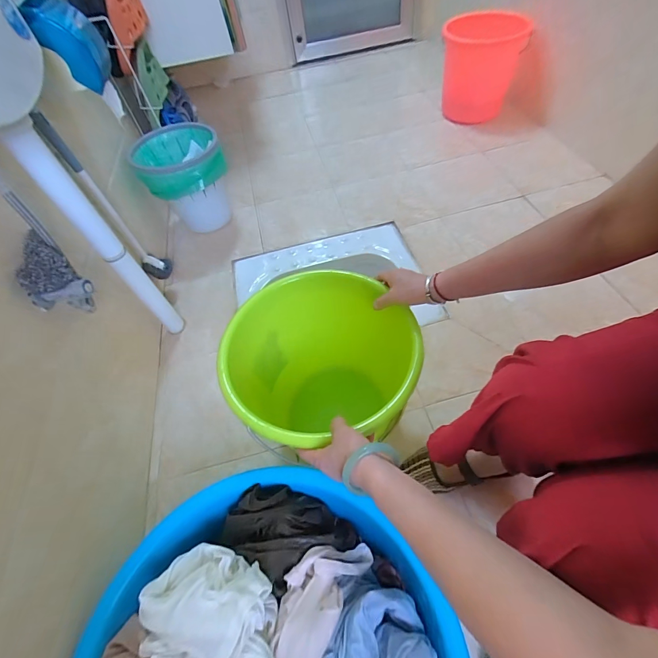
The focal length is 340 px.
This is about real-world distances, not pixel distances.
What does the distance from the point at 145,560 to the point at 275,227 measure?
0.956 meters

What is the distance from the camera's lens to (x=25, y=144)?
1.773ft

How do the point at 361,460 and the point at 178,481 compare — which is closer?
the point at 361,460

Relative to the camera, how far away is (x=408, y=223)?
1122mm

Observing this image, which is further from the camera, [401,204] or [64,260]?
[401,204]

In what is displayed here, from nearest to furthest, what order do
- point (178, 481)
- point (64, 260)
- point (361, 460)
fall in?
point (361, 460) < point (64, 260) < point (178, 481)

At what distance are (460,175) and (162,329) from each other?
113.5 centimetres

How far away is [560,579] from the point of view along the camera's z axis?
0.808ft

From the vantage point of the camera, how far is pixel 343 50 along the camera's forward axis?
6.121 feet

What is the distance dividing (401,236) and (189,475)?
880 mm

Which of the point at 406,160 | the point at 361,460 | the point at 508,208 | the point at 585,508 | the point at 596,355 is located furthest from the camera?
the point at 406,160

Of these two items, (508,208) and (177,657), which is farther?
(508,208)

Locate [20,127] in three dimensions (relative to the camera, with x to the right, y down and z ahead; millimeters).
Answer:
(-467, -306, 525)

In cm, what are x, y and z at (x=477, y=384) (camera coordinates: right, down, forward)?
(34.5, 12.6, 78.0)

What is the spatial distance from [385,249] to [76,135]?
0.852m

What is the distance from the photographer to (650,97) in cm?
96.8

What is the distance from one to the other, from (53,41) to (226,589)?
3.112 ft

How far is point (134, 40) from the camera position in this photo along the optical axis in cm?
100.7

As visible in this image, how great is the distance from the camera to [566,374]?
0.273 metres

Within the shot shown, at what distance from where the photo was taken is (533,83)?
50.22 inches

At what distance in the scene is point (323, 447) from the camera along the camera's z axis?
0.447m

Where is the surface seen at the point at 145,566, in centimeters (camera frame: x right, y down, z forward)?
(-27.2, 35.2, 53.2)

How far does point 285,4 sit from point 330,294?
1.618 meters
